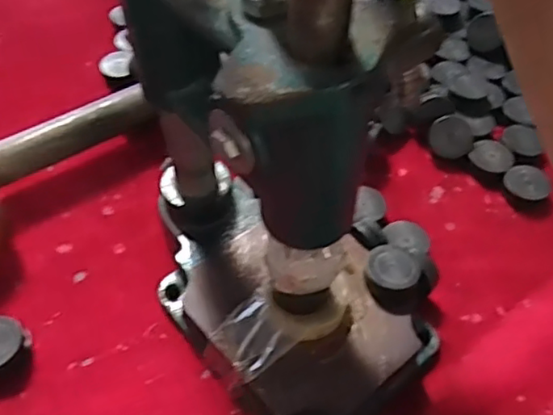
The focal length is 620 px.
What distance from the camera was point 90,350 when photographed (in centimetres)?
38.1

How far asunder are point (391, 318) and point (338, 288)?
3.8 centimetres

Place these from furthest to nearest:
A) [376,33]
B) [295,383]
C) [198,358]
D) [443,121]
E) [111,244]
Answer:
[443,121] > [111,244] > [198,358] > [295,383] > [376,33]

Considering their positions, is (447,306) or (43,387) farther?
(447,306)

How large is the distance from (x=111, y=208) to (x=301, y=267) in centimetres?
19.7

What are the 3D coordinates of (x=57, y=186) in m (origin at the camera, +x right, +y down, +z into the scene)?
(-0.163, -0.015, 0.463)

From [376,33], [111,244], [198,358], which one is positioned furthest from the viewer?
[111,244]

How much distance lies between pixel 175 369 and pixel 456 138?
0.264 meters

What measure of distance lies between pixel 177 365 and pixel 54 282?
0.339 feet

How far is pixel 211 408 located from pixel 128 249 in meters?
0.126

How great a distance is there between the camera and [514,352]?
381mm

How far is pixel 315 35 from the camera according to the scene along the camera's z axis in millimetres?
206

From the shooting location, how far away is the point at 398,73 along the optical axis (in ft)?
0.998

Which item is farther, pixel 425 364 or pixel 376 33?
pixel 425 364

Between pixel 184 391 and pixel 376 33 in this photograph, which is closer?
pixel 376 33

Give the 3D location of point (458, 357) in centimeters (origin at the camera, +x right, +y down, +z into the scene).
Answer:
(11.3, 9.3, 37.9)

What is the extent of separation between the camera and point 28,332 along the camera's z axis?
379mm

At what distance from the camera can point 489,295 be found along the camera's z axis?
40.9cm

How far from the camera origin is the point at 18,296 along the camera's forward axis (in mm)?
402

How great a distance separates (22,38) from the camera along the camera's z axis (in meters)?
0.560

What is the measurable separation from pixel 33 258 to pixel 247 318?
0.540 feet

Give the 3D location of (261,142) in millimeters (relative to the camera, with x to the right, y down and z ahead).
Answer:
(-6, -26, 242)

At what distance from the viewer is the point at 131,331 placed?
38.9 centimetres
